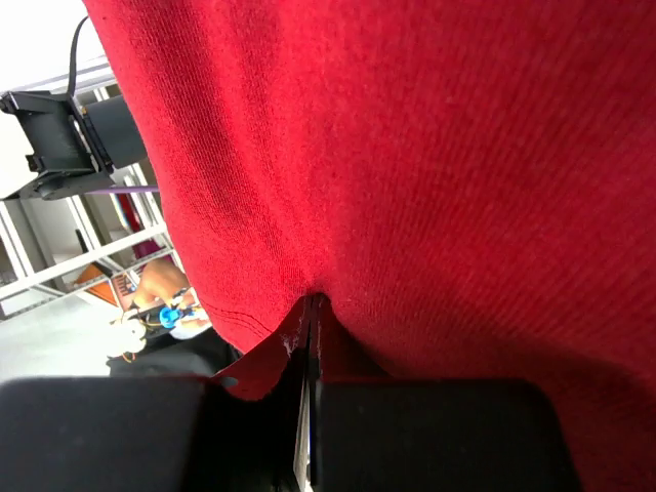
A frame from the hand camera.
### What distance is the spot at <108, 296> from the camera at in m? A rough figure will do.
Approximately 2.2 m.

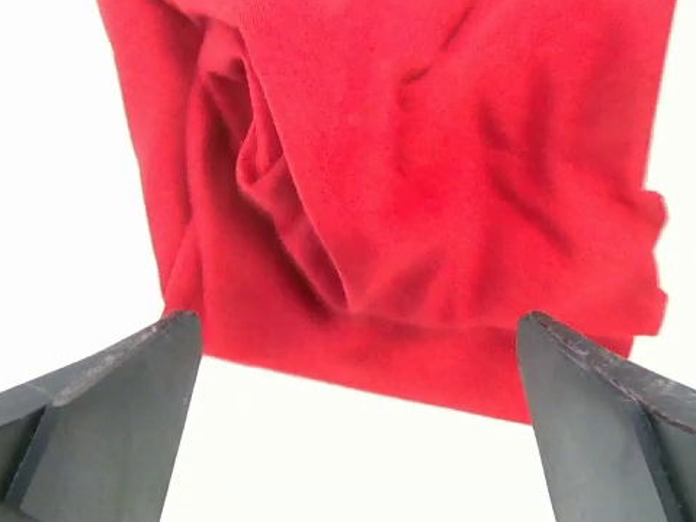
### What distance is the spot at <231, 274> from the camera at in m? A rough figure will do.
Approximately 0.2 m.

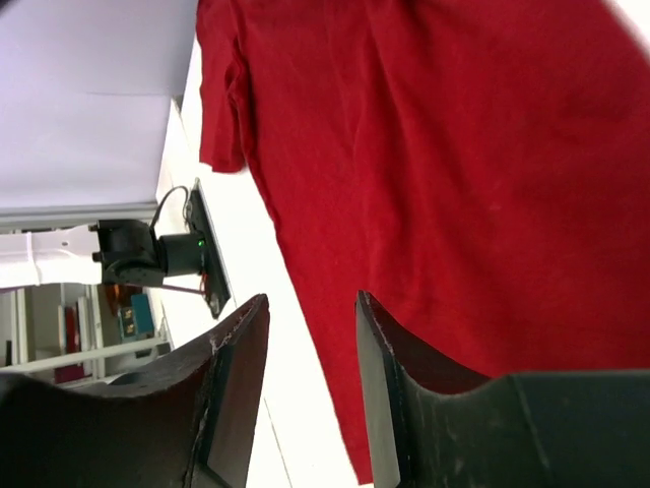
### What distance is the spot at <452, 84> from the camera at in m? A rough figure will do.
Approximately 0.2 m.

